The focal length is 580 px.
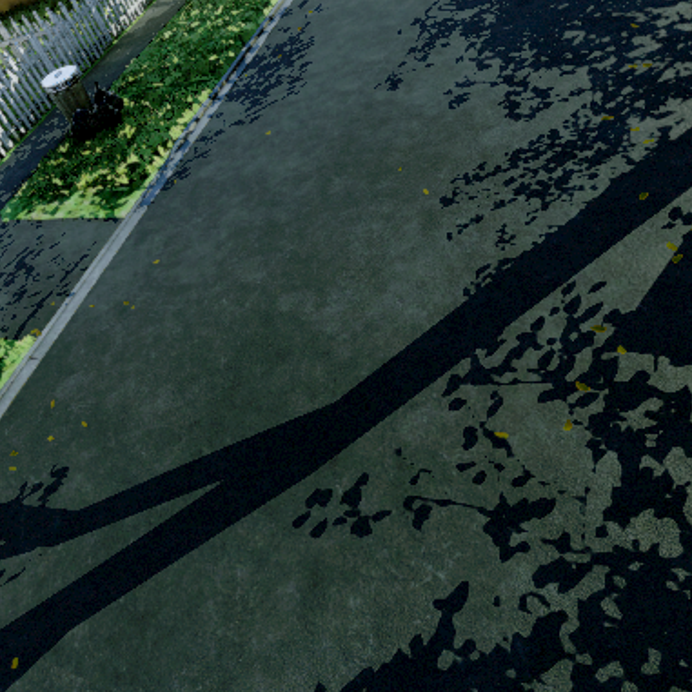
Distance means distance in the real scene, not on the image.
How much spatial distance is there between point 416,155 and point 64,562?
5.65 m

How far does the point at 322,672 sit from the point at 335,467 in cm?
147

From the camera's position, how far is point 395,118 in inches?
303

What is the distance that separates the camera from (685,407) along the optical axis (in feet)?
13.7

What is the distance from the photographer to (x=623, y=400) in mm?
4309

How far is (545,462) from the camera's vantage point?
163 inches

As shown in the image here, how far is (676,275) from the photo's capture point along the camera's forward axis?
494 cm

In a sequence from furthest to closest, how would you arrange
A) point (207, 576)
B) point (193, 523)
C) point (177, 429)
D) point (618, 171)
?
point (618, 171) → point (177, 429) → point (193, 523) → point (207, 576)

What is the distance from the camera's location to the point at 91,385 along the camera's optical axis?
5.89m

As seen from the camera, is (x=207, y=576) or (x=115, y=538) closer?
(x=207, y=576)

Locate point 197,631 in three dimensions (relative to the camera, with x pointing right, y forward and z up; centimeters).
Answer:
(-106, 387, -201)

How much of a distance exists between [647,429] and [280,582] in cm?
270

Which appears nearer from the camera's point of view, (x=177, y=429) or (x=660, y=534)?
(x=660, y=534)

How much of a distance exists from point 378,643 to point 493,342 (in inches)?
99.4

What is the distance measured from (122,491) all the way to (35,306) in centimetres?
360

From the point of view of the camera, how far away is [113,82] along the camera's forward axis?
37.7 ft

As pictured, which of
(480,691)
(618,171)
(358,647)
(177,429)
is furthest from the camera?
(618,171)

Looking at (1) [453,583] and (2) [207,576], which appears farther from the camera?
(2) [207,576]

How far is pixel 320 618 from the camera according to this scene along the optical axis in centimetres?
375

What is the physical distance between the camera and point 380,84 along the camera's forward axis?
841 cm

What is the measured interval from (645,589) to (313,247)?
4359 millimetres

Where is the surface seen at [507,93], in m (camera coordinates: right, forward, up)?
(1.84, 7.35, 2.94)

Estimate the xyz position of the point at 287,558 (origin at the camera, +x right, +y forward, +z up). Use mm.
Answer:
(-432, 4079, -1544)
